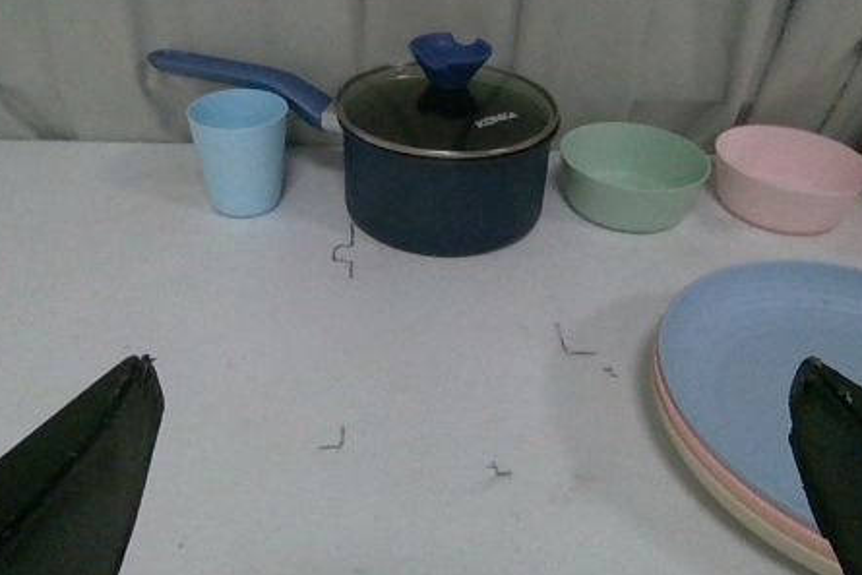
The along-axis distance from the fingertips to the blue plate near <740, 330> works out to 11.7 inches.
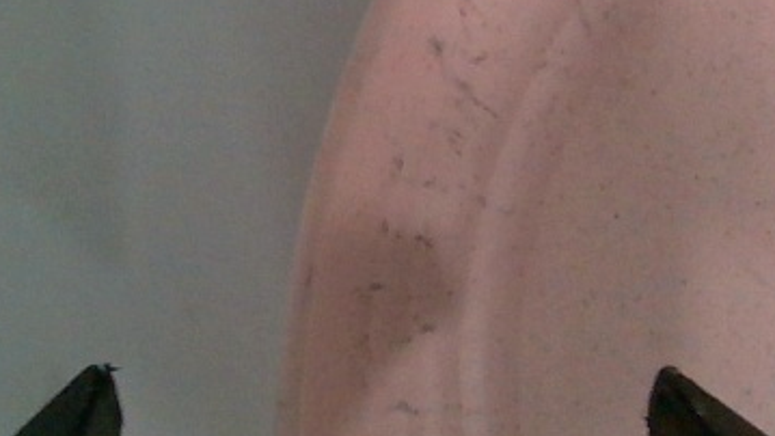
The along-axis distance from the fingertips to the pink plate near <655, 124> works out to 1.1 inches.
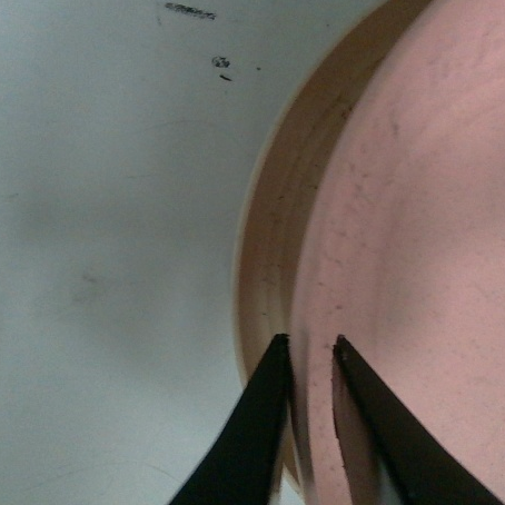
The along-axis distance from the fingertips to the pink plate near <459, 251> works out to 1.3 inches.
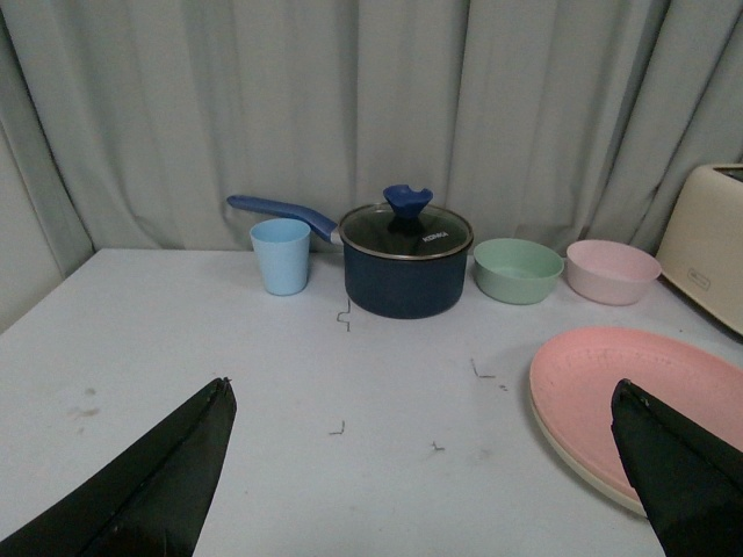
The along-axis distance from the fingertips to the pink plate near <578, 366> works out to 11.5 inches.
